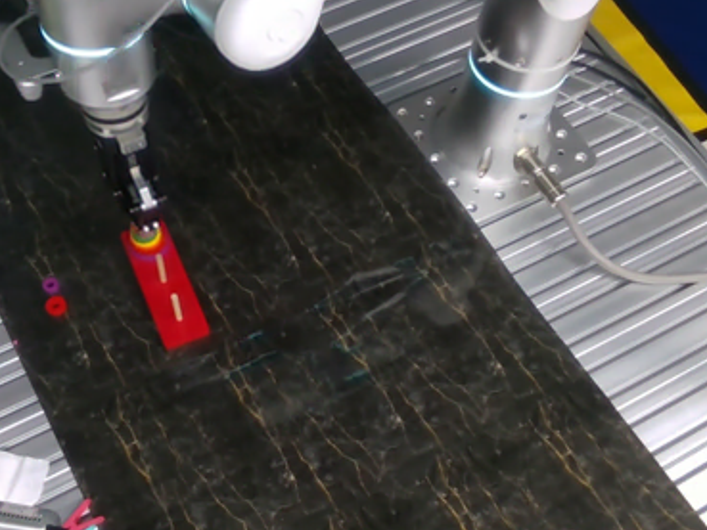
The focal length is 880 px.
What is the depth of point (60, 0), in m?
0.75
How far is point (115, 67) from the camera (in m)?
0.82
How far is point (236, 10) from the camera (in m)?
0.71
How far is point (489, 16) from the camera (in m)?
1.02
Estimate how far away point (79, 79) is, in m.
0.83
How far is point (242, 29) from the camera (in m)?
0.72
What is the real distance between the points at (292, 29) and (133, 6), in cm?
15.0
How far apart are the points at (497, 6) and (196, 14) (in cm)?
41.2
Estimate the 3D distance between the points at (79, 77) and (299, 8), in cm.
22.9
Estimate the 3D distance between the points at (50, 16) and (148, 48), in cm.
10.6
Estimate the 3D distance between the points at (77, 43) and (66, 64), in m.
0.04
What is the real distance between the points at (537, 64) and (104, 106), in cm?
50.6
